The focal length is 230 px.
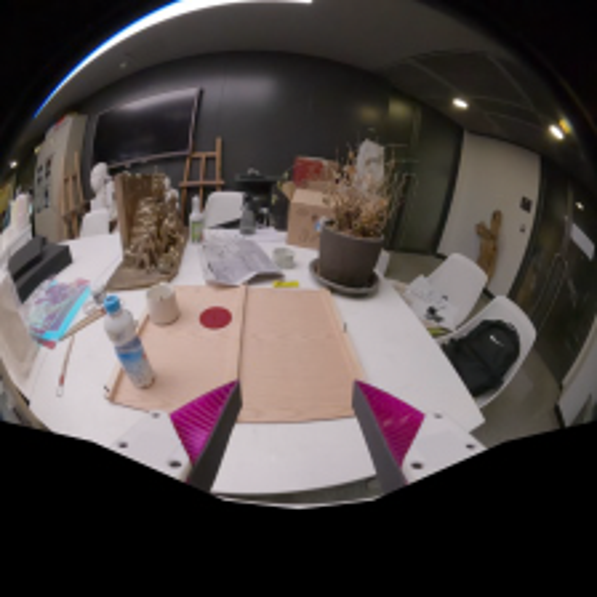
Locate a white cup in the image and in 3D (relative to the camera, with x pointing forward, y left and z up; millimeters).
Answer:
[163,307], at (521, 347, -27)

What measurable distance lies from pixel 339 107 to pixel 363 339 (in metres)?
2.76

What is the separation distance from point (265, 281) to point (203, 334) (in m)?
0.33

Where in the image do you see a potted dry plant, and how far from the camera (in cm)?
(353, 241), 70.2 cm

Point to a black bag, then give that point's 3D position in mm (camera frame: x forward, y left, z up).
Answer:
[486,355], at (781, -860, -270)

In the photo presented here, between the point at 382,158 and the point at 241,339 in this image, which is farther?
the point at 382,158

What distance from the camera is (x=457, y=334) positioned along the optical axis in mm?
1044

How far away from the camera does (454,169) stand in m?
2.81

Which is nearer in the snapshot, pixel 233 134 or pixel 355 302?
pixel 355 302

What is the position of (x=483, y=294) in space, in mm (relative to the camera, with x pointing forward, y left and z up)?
(2758, -2849, 42)

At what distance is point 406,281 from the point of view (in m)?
2.65

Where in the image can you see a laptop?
[38, 267]

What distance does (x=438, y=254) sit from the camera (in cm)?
371.3

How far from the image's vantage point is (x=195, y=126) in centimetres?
183.0

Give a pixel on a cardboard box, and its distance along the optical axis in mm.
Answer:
(313, 209), 1003 mm

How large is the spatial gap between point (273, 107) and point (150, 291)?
2491mm

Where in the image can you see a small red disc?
[217,318]

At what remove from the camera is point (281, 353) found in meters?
0.54

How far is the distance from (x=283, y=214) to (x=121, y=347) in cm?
217.2

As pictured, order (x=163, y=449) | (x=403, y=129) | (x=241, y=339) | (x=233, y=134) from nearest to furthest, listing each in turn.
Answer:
(x=163, y=449)
(x=241, y=339)
(x=233, y=134)
(x=403, y=129)

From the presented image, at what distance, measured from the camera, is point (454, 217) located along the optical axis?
10.641ft

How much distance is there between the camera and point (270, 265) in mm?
866

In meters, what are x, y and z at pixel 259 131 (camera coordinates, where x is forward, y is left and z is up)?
(2.054, 0.441, 1.816)
